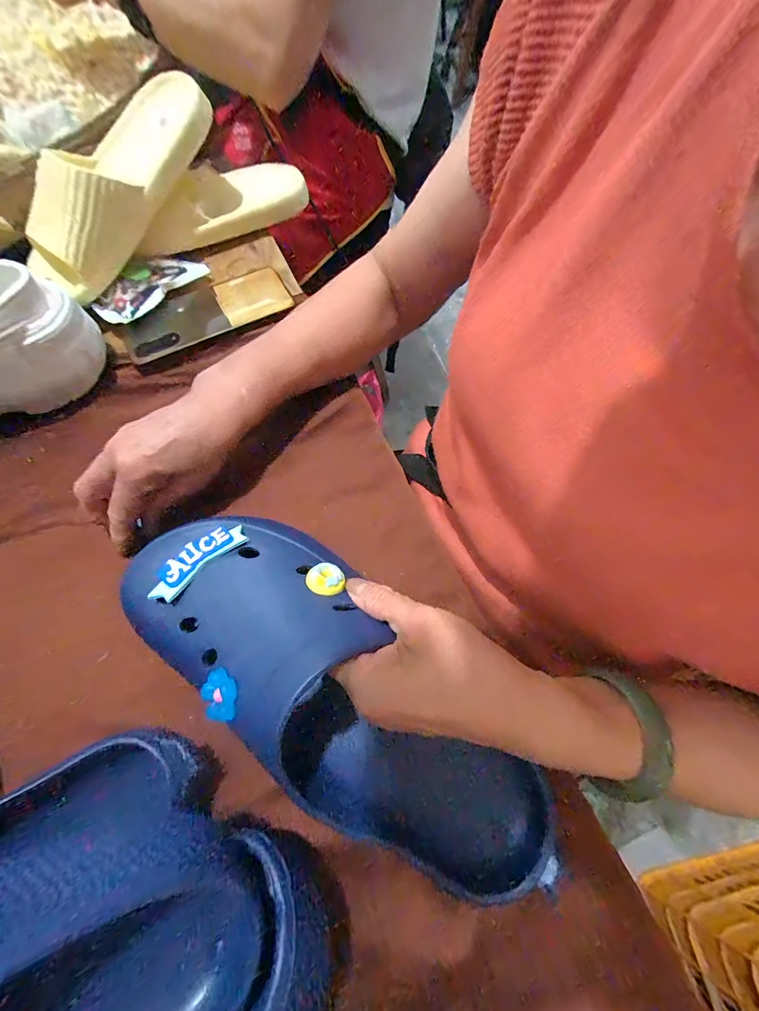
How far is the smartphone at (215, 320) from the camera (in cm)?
38.7
